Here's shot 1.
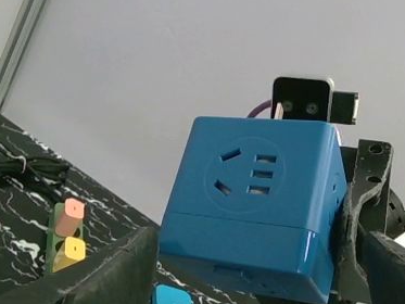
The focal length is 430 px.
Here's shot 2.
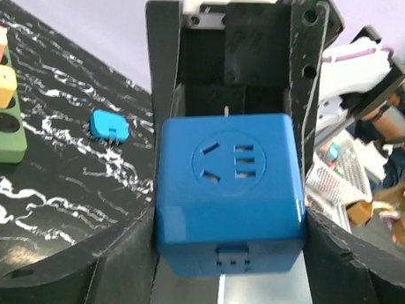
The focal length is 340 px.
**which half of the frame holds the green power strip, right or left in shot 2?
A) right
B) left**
B

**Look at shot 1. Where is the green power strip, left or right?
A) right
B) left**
B

